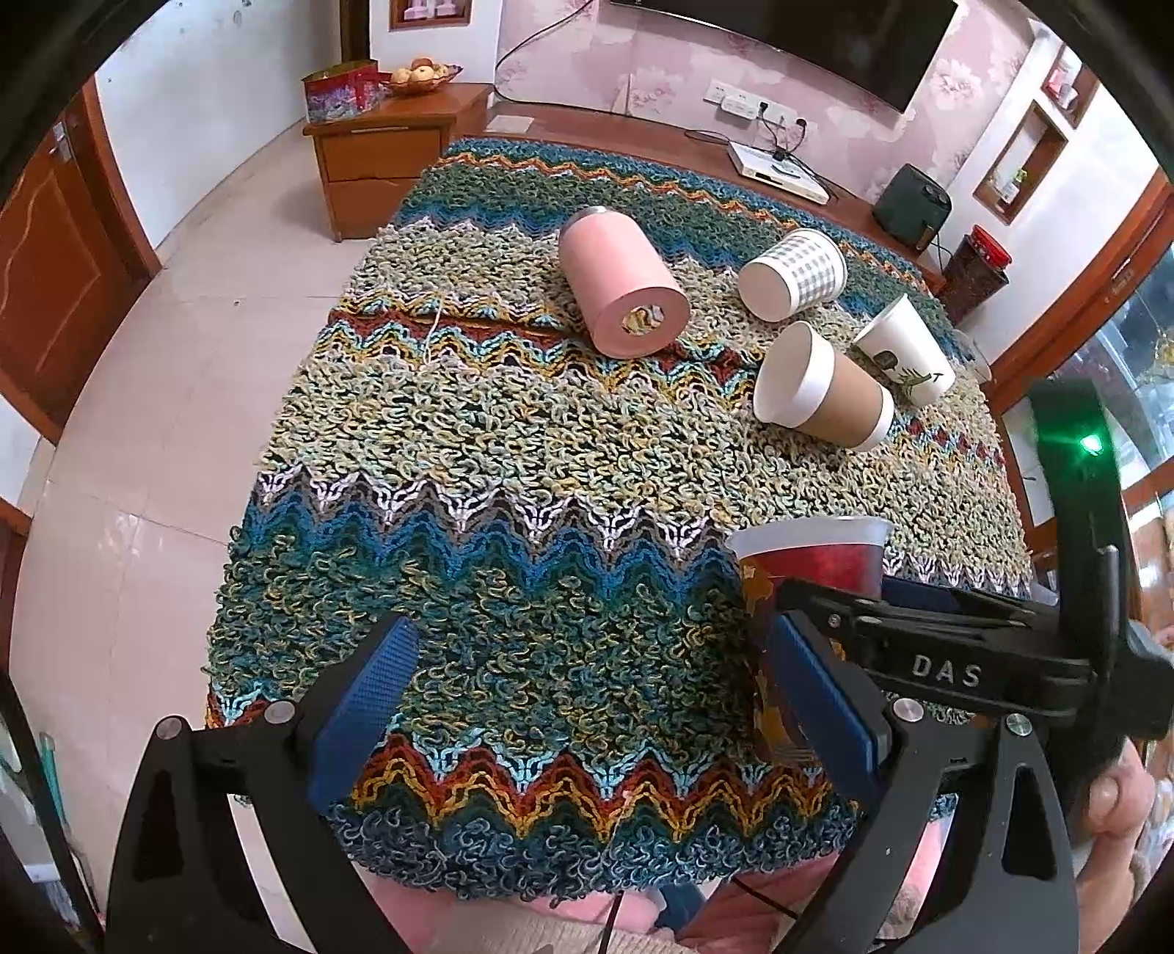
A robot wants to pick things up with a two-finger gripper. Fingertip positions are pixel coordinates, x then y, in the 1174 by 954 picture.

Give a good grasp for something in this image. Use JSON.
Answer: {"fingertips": [[759, 250], [828, 308]]}

